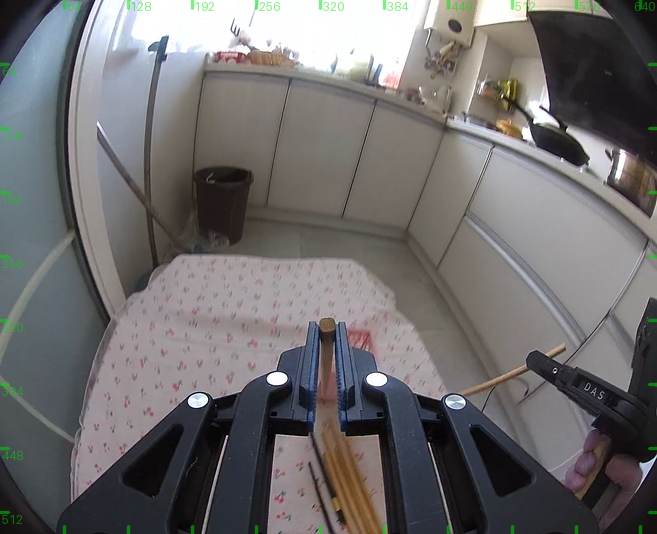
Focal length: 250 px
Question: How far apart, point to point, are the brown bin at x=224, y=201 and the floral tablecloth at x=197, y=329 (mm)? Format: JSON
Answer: {"estimate_mm": 642}

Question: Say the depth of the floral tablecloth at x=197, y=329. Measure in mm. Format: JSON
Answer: {"estimate_mm": 395}

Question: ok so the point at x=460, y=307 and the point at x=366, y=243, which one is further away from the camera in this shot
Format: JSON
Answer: {"estimate": "point at x=366, y=243"}

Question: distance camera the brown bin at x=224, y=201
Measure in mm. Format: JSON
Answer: {"estimate_mm": 896}

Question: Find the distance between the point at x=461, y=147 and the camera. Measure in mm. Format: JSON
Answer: {"estimate_mm": 965}

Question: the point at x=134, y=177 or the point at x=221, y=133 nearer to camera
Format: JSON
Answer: {"estimate": "point at x=134, y=177"}

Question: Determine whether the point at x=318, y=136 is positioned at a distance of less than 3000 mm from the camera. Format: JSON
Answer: {"estimate": true}

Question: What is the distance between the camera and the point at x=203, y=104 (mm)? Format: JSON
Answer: {"estimate_mm": 860}

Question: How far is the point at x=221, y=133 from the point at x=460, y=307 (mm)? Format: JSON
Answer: {"estimate_mm": 1313}

